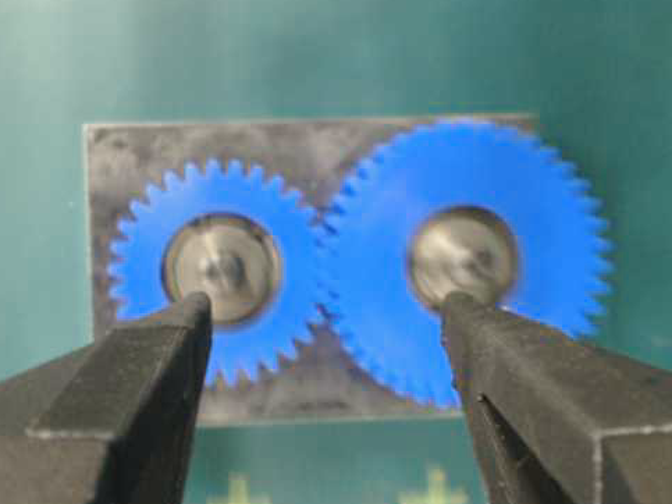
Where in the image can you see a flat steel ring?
[223, 266]

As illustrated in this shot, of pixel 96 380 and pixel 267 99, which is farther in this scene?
pixel 267 99

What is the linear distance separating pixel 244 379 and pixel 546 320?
0.330 ft

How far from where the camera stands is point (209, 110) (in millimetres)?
320

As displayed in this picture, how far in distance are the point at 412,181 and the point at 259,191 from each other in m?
0.04

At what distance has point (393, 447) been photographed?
1.082ft

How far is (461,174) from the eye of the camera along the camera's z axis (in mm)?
269

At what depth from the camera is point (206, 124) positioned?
0.973ft

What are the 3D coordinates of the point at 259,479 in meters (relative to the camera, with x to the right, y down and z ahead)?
(-0.028, 0.082, 0.323)

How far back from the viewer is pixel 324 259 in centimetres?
26.3

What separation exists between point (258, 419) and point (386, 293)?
0.07 metres

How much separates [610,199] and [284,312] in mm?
147

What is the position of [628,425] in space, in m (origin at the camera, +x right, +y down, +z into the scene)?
(0.029, 0.017, 0.092)

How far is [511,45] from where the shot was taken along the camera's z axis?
33.6 centimetres

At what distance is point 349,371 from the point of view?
307 mm

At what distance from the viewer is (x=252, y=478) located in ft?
1.06

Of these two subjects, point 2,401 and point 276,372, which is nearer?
point 2,401

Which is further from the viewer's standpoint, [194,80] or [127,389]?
[194,80]
